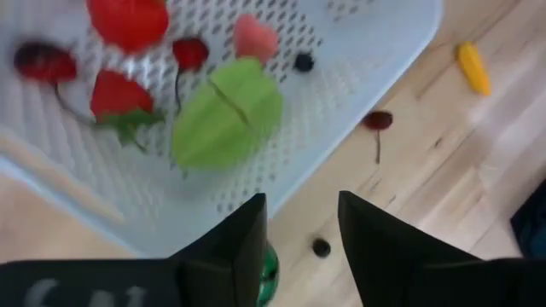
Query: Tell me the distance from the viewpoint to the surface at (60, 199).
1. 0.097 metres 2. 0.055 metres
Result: 1. 0.097 metres
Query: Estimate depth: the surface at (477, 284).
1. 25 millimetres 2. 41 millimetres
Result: 2. 41 millimetres
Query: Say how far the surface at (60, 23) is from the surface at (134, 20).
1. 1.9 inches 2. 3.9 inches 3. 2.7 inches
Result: 1. 1.9 inches
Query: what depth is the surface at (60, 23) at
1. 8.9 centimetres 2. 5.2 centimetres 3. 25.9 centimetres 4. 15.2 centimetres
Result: 4. 15.2 centimetres
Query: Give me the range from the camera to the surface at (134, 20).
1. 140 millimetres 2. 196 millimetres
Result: 1. 140 millimetres
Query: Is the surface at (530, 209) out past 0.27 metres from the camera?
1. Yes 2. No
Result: 1. Yes
